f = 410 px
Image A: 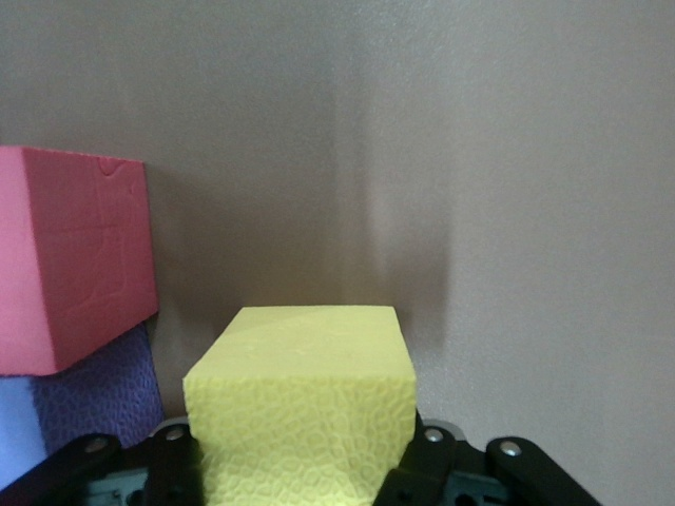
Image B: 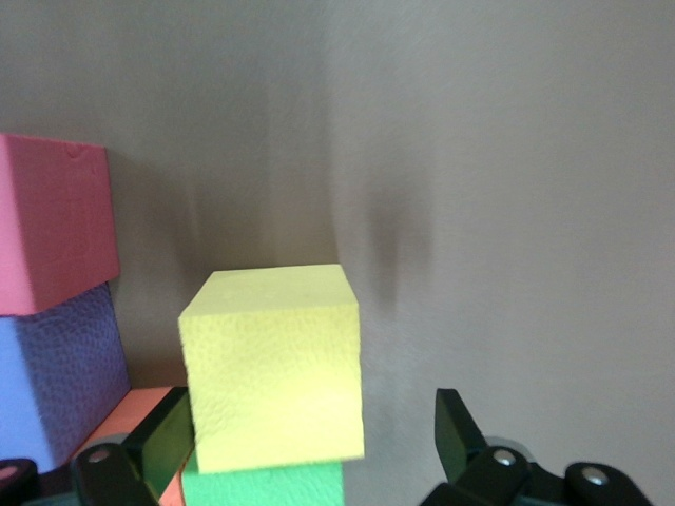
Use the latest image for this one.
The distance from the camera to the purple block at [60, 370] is 6in.
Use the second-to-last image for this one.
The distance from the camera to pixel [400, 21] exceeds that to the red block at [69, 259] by 1in.
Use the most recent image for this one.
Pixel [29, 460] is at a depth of 4in.
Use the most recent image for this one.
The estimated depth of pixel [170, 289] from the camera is 8in.
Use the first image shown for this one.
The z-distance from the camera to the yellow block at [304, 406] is 4in.
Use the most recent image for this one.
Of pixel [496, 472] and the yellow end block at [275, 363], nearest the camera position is pixel [496, 472].
